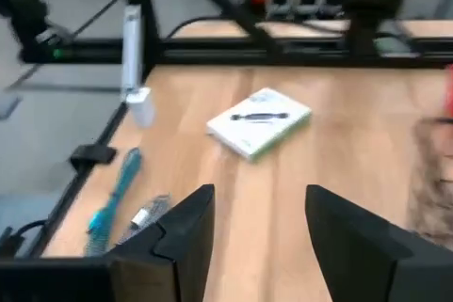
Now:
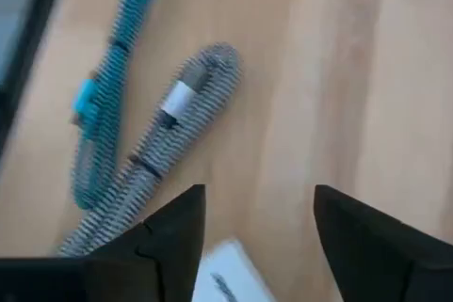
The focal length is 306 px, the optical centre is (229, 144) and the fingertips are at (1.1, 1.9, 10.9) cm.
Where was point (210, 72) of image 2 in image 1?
[158, 205]
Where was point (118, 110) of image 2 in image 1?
[111, 225]
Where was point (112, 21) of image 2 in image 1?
[113, 187]
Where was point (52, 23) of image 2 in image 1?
[81, 190]
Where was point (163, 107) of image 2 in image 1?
[132, 220]
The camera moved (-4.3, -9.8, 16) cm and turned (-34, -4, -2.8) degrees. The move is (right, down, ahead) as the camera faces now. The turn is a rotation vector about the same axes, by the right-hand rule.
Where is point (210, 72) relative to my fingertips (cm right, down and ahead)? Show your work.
Match in image 1: (158, 205)
Lens distortion: small
Corrected for the turn = (158, 205) rotated by (34, 4, 2.8) degrees = (179, 13)
Disparity in y = 13 − 72 = -59 px
Pixels from centre = 13 − 144 = -131 px
Depth = (focal length × move down − pixels from centre × move ahead) / disparity = (306 × (-9.8) − (-131) × 16) / (-59) = (-2998.8 − (-2096)) / (-59) = -902.8 / (-59) = 15.3 cm
Right of the camera = (x − centre x) × depth / focal length = (210 − 229) × 15.3 / 306 = -0.9 cm
Down from the camera = (y − centre y) × depth / focal length = (72 − 144) × 15.3 / 306 = -3.6 cm
From the fingertips = (right, down, depth) − fingertips = (-0.9, -3.6, 15.3) − (1.1, 1.9, 10.9) = (-2.0, -5.5, 4.4) cm
Between the fingers? no
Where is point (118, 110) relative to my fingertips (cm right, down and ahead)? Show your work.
Match in image 1: (111, 225)
Lens distortion: small
Corrected for the turn = (111, 225) rotated by (34, 4, 2.8) degrees = (133, 32)
Disparity in y = 32 − 110 = -78 px
Pixels from centre = 32 − 144 = -112 px
Depth = (focal length × move down − pixels from centre × move ahead) / disparity = (306 × (-9.8) − (-112) × 16) / (-78) = (-2998.8 − (-1792)) / (-78) = -1206.8 / (-78) = 15.5 cm
Right of the camera = (x − centre x) × depth / focal length = (118 − 229) × 15.5 / 306 = -5.6 cm
Down from the camera = (y − centre y) × depth / focal length = (110 − 144) × 15.5 / 306 = -1.7 cm
From the fingertips = (right, down, depth) − fingertips = (-5.6, -1.7, 15.5) − (1.1, 1.9, 10.9) = (-6.7, -3.6, 4.6) cm
Between the fingers? no
